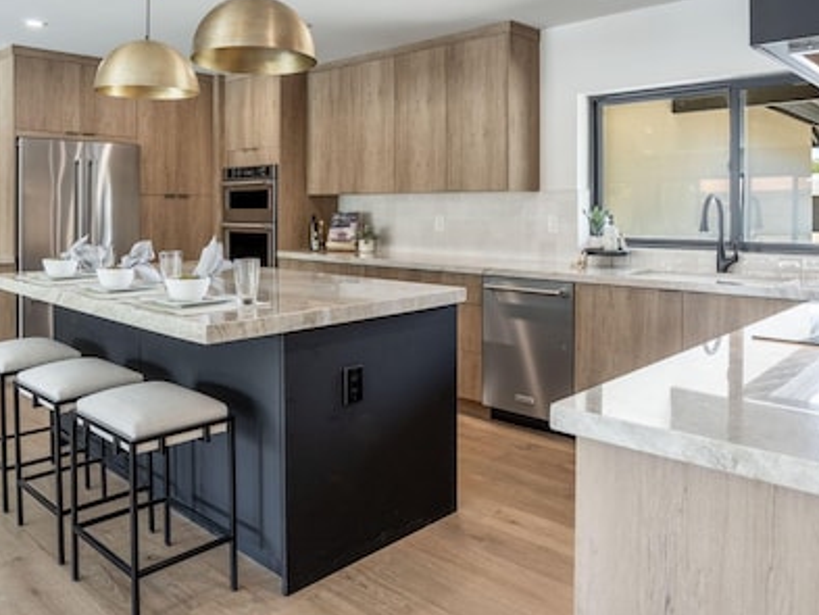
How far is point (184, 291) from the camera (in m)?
2.473
